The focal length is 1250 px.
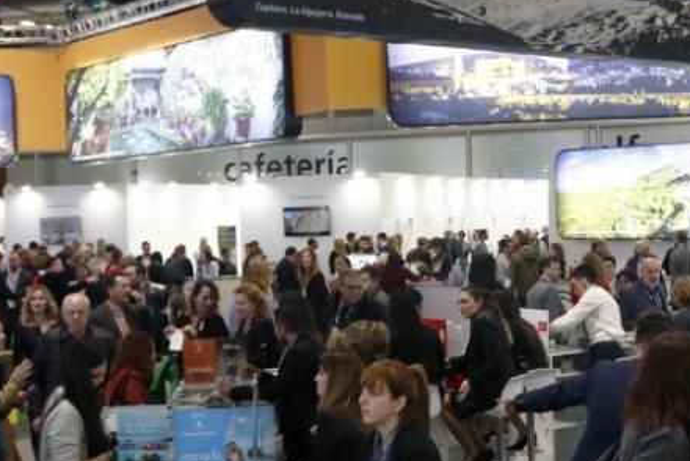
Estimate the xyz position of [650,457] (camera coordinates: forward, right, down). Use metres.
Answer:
(3.75, 0.93, 0.70)

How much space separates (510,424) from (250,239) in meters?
8.04

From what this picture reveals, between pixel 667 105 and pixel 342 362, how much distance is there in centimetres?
1052

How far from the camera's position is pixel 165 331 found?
396 inches

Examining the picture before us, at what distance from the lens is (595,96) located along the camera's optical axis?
1462 centimetres

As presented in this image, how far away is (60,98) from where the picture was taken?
18.7m

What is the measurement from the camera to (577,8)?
5294 millimetres

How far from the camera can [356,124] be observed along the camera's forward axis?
16001 millimetres

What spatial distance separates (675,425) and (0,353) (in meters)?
6.20

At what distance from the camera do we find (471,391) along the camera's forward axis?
7257mm

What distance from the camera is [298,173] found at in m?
16.3

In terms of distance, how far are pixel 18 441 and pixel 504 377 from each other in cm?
545

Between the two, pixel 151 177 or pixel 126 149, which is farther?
pixel 151 177

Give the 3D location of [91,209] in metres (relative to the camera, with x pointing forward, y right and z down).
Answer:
(19.10, -3.75, -0.31)

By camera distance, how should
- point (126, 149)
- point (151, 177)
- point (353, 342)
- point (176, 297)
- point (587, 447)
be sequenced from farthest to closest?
point (151, 177) → point (126, 149) → point (176, 297) → point (353, 342) → point (587, 447)

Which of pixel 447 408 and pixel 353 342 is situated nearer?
pixel 353 342

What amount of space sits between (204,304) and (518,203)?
9758 millimetres

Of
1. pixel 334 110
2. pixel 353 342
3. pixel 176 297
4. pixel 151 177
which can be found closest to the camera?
pixel 353 342

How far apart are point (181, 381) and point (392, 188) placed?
9.66 metres

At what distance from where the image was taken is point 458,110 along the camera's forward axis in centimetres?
1453

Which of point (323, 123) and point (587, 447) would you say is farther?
point (323, 123)

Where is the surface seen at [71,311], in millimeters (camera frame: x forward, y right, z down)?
(6540, -1386, 413)

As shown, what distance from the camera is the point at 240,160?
56.2 ft
